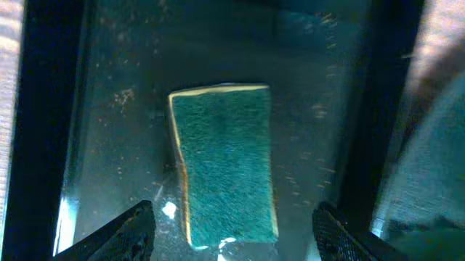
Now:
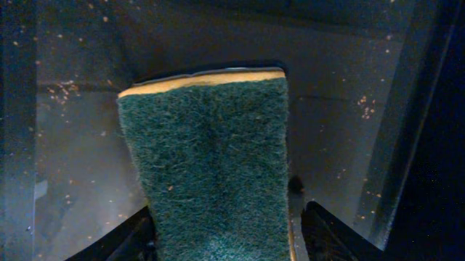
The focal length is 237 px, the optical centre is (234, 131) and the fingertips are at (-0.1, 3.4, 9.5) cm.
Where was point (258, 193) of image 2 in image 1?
[251, 158]
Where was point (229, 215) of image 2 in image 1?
[232, 174]
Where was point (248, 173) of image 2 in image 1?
[246, 145]
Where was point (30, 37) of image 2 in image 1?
[108, 61]
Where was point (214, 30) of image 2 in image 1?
[220, 54]
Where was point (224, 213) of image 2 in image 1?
[229, 173]
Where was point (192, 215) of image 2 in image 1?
[210, 172]
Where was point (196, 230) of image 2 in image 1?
[212, 183]
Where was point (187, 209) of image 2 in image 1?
[208, 167]
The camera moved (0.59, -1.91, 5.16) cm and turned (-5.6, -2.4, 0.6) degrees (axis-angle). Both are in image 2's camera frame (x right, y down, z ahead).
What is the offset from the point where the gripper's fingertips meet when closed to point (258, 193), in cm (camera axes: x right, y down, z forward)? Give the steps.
Same point in image 1: (251, 158)
Lens distortion: small
Without the rotation = (251, 158) rotated by (5.6, 2.4, -0.6) degrees = (261, 135)
Disparity in y = 135 − 193 = -58 px
Pixels from centre = 135 − 131 = 4 px
Depth = (focal length × move down − pixels from centre × move ahead) ÷ disparity = (237 × (-1.91) − 4 × 5.16) ÷ (-58) = (-452.67 − 20.64) ÷ (-58) = -473.31 ÷ (-58) = 8.2 cm
Right of the camera = (x − centre x) × depth ÷ focal length = (258 − 234) × 8.2 ÷ 237 = 0.8 cm
Down from the camera = (y − centre y) × depth ÷ focal length = (193 − 131) × 8.2 ÷ 237 = 2.1 cm
From the fingertips = (right, down, depth) − fingertips = (0.8, 2.1, 8.2) − (-0.1, 3.4, 9.5) = (0.9, -1.3, -1.3) cm
Is that point where the fingertips would close? maybe
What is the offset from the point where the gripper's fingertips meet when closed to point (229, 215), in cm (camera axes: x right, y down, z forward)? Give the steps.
Same point in image 1: (232, 174)
Lens distortion: small
Without the rotation = (232, 174) rotated by (5.6, 2.4, -0.6) degrees = (242, 150)
Disparity in y = 150 − 215 = -65 px
Pixels from centre = 150 − 131 = 19 px
Depth = (focal length × move down − pixels from centre × move ahead) ÷ disparity = (237 × (-1.91) − 19 × 5.16) ÷ (-65) = (-452.67 − 98.04) ÷ (-65) = -550.71 ÷ (-65) = 8.5 cm
Right of the camera = (x − centre x) × depth ÷ focal length = (229 − 234) × 8.5 ÷ 237 = -0.2 cm
Down from the camera = (y − centre y) × depth ÷ focal length = (215 − 131) × 8.5 ÷ 237 = 3.0 cm
From the fingertips = (right, down, depth) − fingertips = (-0.2, 3.0, 8.5) − (-0.1, 3.4, 9.5) = (-0.1, -0.4, -1.0) cm
Is that point where the fingertips would close? yes
